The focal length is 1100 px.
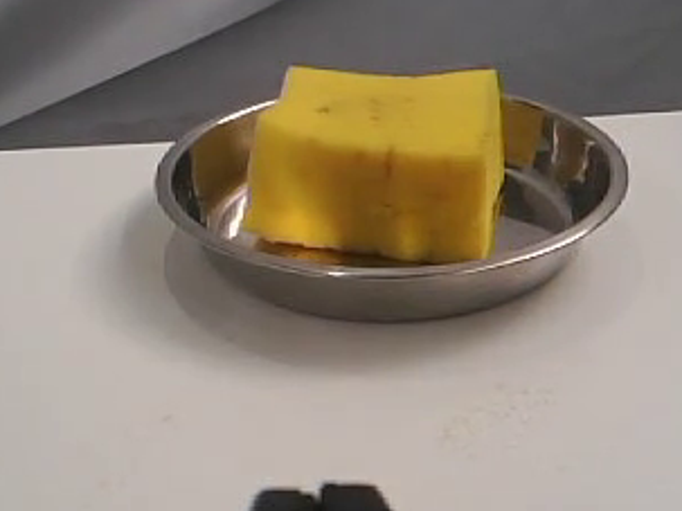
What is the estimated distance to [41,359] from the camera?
48.7 centimetres

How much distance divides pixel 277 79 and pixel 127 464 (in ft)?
2.595

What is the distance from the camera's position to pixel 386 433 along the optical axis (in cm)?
43.1

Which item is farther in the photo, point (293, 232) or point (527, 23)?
point (527, 23)

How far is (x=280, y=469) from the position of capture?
16.28 inches

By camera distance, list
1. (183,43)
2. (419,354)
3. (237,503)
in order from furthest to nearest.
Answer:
1. (183,43)
2. (419,354)
3. (237,503)

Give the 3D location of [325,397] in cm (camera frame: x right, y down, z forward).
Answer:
(-0.7, 5.9, 45.4)

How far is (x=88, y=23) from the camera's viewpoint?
1.111 m

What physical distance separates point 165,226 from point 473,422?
0.767 feet

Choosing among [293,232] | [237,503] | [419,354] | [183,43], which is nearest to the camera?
[237,503]

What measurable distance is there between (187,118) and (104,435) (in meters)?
0.773

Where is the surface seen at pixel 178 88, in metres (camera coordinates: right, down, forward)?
(-0.169, -0.173, 1.158)

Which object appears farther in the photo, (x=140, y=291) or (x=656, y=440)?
(x=140, y=291)

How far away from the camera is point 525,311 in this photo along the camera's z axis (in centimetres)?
50.7

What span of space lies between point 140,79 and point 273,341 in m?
0.712

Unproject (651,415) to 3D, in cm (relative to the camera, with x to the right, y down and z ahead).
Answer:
(12.2, 6.3, 43.8)

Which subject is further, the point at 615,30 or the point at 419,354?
the point at 615,30

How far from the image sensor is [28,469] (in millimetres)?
419

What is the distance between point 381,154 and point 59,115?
71.0cm

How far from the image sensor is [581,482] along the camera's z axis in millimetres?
403

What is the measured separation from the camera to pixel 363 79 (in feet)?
1.984

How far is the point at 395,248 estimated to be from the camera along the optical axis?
550 millimetres

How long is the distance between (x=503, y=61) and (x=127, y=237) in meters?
0.689
